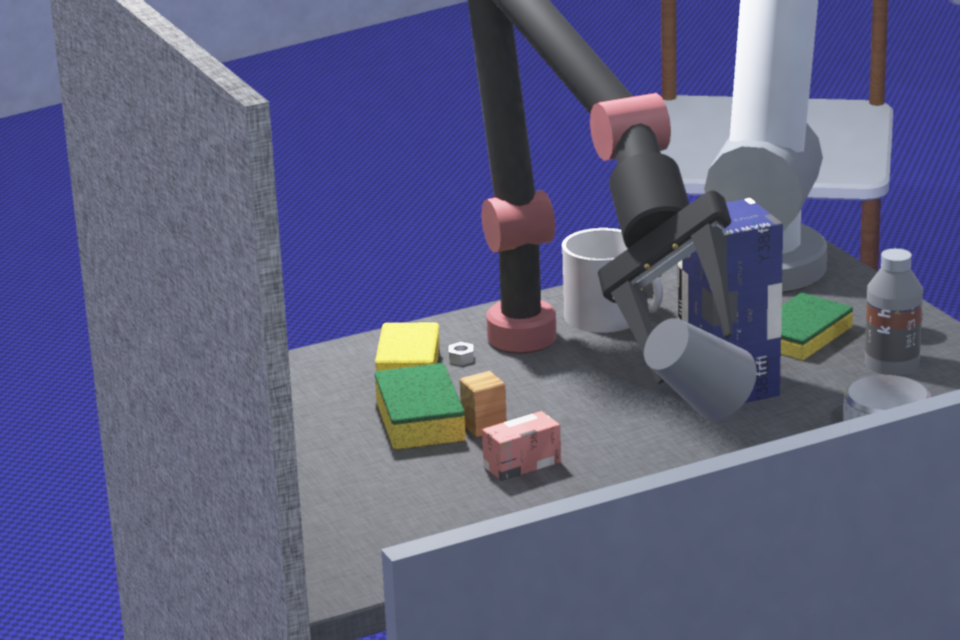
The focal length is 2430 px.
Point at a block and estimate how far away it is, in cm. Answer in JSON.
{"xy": [483, 401], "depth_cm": 240.3}
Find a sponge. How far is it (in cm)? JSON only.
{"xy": [811, 324], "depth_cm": 256.8}
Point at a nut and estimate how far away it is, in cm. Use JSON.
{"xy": [461, 354], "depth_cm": 255.9}
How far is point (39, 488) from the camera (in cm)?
418.2
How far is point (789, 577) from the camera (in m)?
2.00
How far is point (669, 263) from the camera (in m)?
2.25
